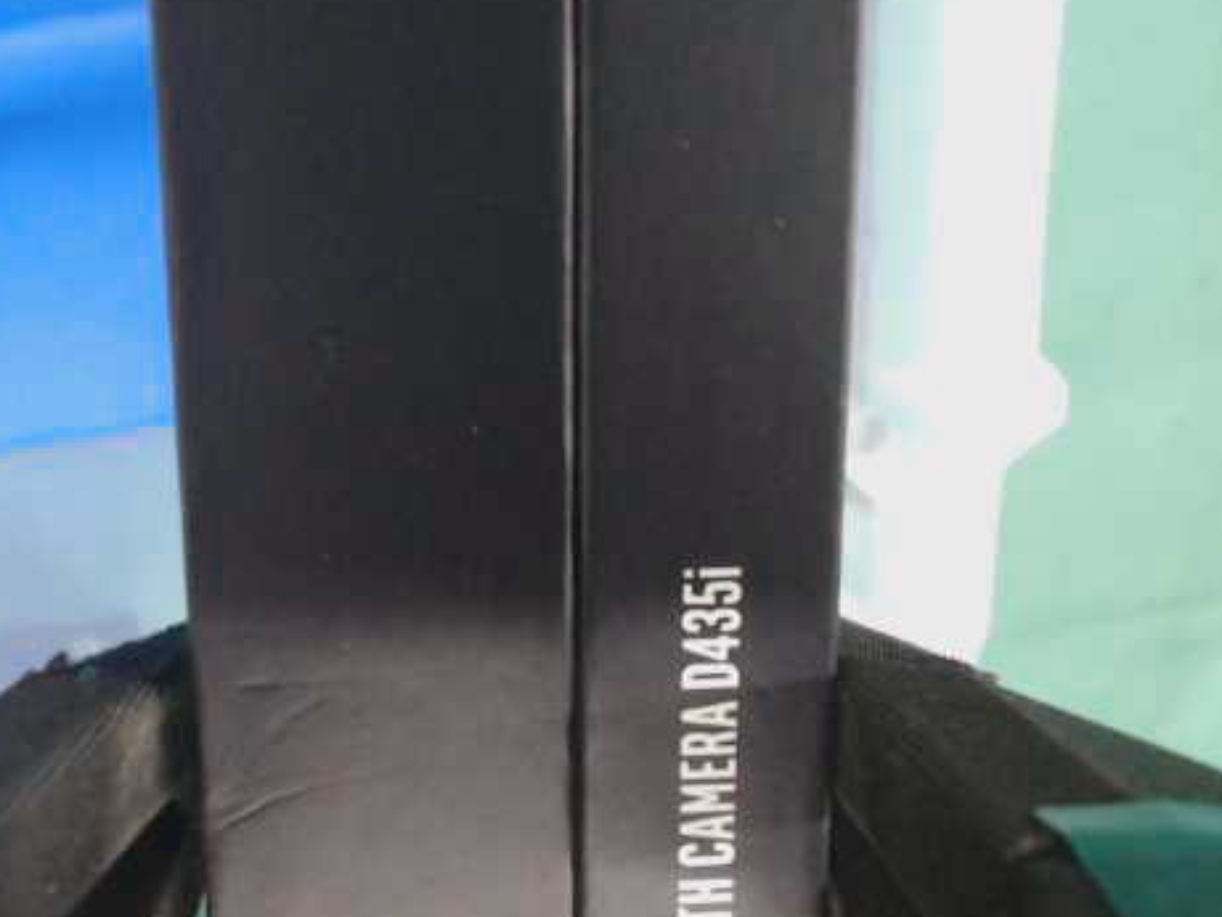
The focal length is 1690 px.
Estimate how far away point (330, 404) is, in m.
0.126
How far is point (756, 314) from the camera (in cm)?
12.7
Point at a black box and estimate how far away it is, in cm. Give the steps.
Pixel: (717, 64)
Opposite edges: (581, 559), (836, 559)
Apparent span = 836 − 581 = 255 px
True span ≈ 2.0 cm
Depth = focal length × true span / apparent span = 1690 × 2.0 / 255 = 13.3 cm
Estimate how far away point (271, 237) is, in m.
0.123
